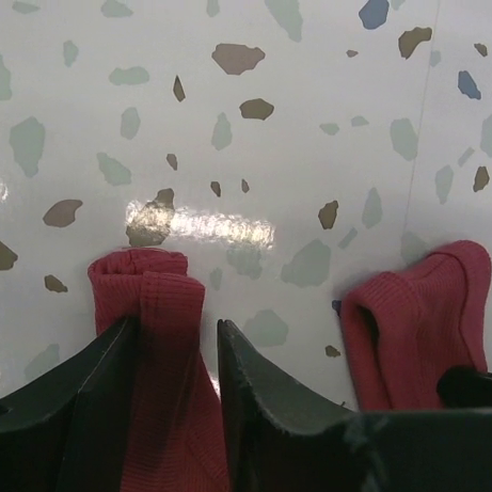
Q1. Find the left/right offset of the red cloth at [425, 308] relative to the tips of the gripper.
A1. Right: 10.0 cm.

